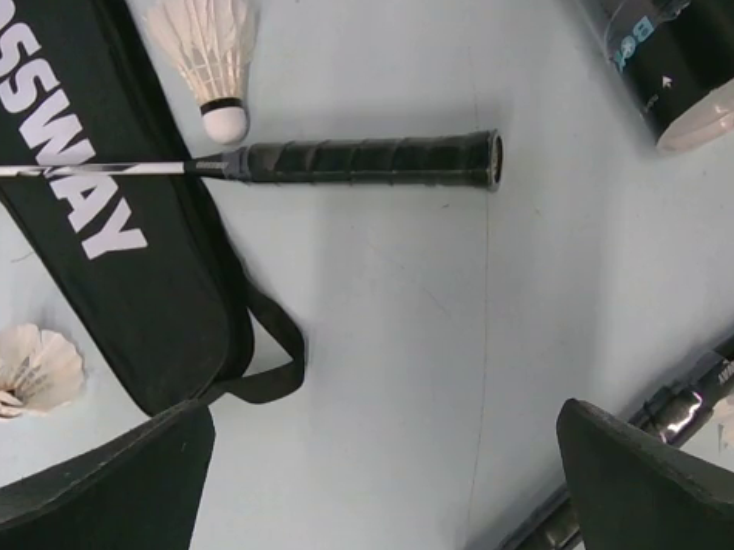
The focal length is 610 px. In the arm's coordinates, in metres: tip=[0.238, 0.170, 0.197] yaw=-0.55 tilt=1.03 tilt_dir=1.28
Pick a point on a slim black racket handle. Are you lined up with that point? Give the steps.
Slim black racket handle: at (468, 158)
Going straight down, the gripper lands at: (525, 407)
Error right in the image ≈ -0.020 m
Error up in the image ≈ 0.126 m
Image right, in the arm's axes = (cos(yaw), sin(yaw)) = (cos(-0.55), sin(-0.55)) = (0.853, -0.523)
Image up, in the arm's axes = (-sin(yaw), cos(yaw)) = (0.523, 0.853)
Move = error right · image right + error up · image up = -0.020 · (0.853, -0.523) + 0.126 · (0.523, 0.853) = (0.049, 0.118) m
Goal = tip + move = (0.238, 0.170) + (0.049, 0.118) = (0.287, 0.288) m
Distance to move = √(0.049² + 0.118²) = 0.128 m
Lined up (within 0.02 m)? 0.128 ≥ 0.02, so no
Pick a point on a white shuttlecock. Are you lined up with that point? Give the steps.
White shuttlecock: at (30, 365)
Going straight down, the gripper lands at: (525, 407)
Error right in the image ≈ -0.345 m
Error up in the image ≈ 0.030 m
Image right, in the arm's axes = (cos(yaw), sin(yaw)) = (cos(-0.55), sin(-0.55)) = (0.853, -0.523)
Image up, in the arm's axes = (-sin(yaw), cos(yaw)) = (0.523, 0.853)
Move = error right · image right + error up · image up = -0.345 · (0.853, -0.523) + 0.030 · (0.523, 0.853) = (-0.279, 0.206) m
Goal = tip + move = (0.238, 0.170) + (-0.279, 0.206) = (-0.041, 0.376) m
Distance to move = √((-0.279)² + 0.206²) = 0.347 m
Lined up (within 0.02 m)? 0.347 ≥ 0.02, so no
